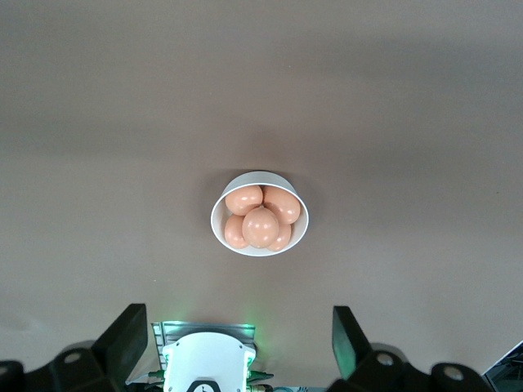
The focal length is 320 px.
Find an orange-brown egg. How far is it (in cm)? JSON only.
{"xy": [279, 200], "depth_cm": 36.7}
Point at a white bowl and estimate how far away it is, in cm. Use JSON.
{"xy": [221, 214], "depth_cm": 39.9}
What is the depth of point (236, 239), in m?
0.392
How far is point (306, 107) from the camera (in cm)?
34.7
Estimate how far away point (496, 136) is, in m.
0.373
